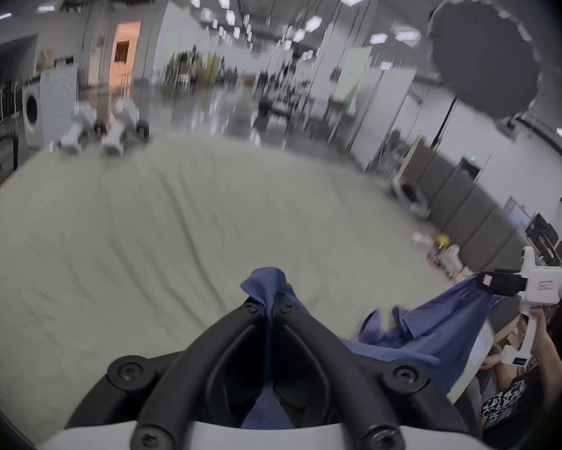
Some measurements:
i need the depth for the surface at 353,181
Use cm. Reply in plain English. The estimated depth of the surface at 353,181 from the camera is 91.0 cm.
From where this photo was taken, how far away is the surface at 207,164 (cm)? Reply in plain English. The image puts the surface at 207,164 at a depth of 59.3 cm.
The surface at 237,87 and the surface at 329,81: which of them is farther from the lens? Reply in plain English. From the camera's viewpoint, the farther of the surface at 237,87 and the surface at 329,81 is the surface at 237,87.
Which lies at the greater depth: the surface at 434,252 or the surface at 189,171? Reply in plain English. From the camera's viewpoint, the farther of the surface at 434,252 and the surface at 189,171 is the surface at 434,252.
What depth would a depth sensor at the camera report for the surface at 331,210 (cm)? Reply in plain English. In this image, the depth of the surface at 331,210 is roughly 62.9 cm.
